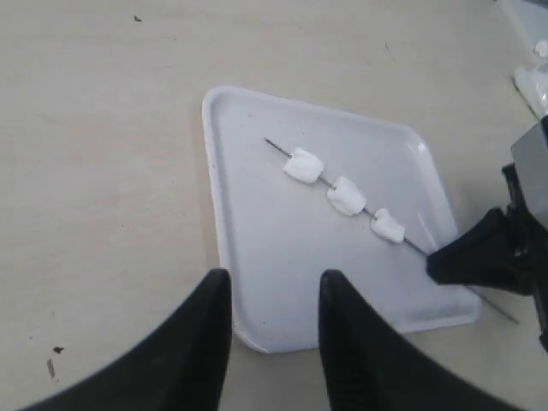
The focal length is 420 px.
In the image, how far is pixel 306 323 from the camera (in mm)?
280

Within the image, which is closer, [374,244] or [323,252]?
[323,252]

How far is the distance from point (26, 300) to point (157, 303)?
64 mm

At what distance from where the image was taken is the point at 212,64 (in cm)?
34.0

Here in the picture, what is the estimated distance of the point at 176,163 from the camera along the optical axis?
28.1cm

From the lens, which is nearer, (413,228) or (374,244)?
(374,244)

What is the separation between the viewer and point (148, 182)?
0.264 meters

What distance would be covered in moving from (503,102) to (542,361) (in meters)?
0.376

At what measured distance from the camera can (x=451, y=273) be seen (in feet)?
1.132

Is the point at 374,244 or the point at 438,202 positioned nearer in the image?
the point at 374,244

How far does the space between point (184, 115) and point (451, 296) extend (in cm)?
27.4

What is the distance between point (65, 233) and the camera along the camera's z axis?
0.225 m

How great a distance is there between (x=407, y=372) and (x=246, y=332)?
190 mm

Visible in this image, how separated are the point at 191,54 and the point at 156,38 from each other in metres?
0.028

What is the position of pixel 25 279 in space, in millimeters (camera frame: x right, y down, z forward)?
(-120, 45, 206)

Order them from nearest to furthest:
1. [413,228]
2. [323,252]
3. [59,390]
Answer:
[59,390] < [323,252] < [413,228]

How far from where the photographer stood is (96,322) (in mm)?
215

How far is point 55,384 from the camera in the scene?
0.195 m

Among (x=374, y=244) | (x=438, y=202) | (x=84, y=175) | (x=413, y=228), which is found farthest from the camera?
(x=438, y=202)

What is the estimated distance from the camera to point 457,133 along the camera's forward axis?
0.513 m

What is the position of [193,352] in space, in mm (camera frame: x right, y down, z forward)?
(-14, 30, 75)

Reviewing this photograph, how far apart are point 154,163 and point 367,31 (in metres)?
0.343

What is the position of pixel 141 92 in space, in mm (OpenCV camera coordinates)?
(-90, -64, 290)
